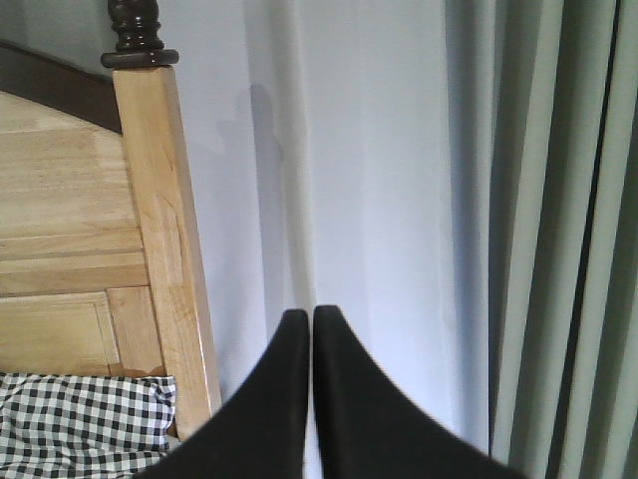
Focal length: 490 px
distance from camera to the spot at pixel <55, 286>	28.1 in
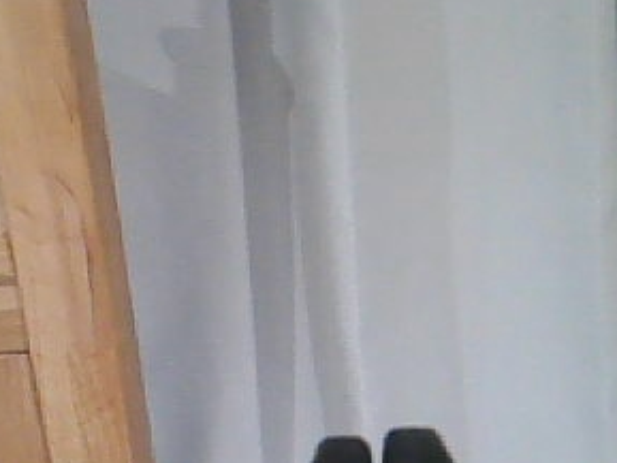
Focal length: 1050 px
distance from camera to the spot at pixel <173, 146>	34.5 in
